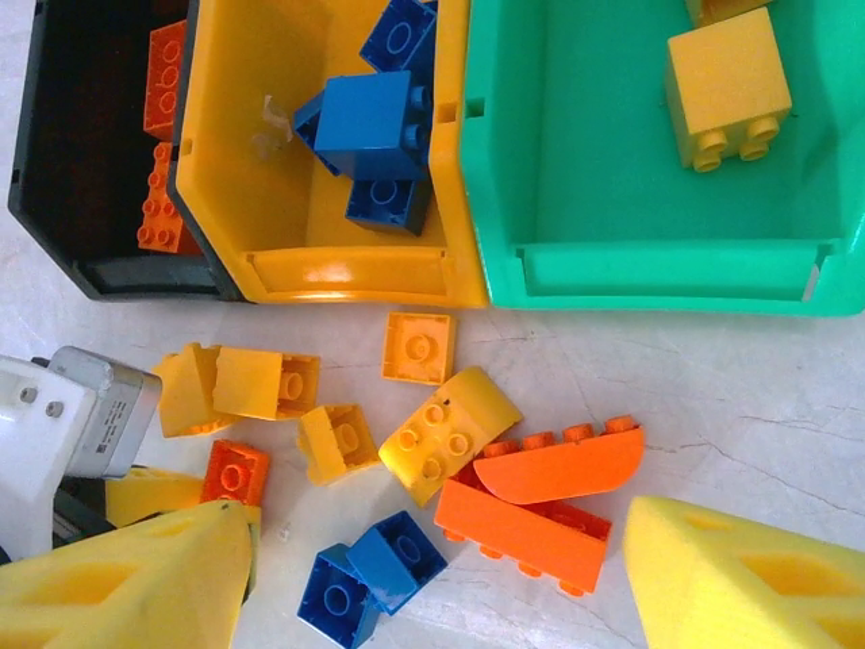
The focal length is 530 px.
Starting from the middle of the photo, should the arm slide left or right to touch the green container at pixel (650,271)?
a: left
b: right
b
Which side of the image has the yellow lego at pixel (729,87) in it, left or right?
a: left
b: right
b
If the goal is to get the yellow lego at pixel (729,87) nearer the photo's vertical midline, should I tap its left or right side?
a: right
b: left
a
